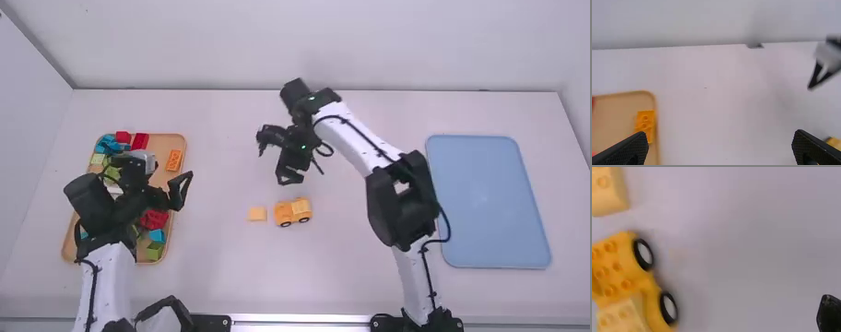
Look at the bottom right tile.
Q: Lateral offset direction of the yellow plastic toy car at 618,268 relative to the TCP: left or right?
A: left
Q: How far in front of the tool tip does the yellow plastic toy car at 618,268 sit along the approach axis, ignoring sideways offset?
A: 0.083 m
